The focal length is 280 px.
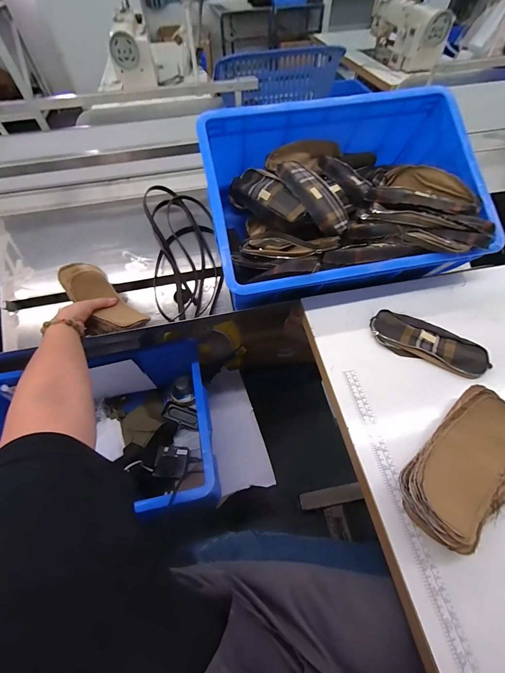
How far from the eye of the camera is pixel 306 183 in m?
0.54

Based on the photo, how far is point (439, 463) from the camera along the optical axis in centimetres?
34.6

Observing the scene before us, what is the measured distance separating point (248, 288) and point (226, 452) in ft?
1.53

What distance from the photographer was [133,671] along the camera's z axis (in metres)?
0.28

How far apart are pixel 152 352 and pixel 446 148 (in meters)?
0.80

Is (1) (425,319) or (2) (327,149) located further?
(2) (327,149)

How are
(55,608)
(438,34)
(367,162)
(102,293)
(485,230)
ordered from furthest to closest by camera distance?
(438,34)
(367,162)
(102,293)
(485,230)
(55,608)

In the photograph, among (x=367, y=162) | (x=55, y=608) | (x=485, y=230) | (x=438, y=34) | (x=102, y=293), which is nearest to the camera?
(x=55, y=608)

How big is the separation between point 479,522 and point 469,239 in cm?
42.4

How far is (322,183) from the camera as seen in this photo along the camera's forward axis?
555 millimetres

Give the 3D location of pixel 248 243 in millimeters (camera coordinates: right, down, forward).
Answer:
(-7, -179, 540)

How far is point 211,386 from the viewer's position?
2.734ft

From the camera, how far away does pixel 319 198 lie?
53.6cm

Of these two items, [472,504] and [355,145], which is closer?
[472,504]

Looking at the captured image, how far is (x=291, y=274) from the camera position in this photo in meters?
0.48

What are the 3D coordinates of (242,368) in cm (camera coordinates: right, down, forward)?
(-3.9, 11.9, 104.5)

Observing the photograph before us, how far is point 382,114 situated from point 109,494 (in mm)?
808

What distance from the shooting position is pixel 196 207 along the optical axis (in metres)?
0.70

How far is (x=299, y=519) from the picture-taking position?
3.043ft

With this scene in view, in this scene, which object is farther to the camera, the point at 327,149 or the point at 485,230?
the point at 327,149

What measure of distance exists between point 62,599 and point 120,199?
0.74 metres

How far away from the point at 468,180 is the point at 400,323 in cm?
31.8

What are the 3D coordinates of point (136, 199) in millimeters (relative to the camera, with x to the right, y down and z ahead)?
(-284, -337, 688)
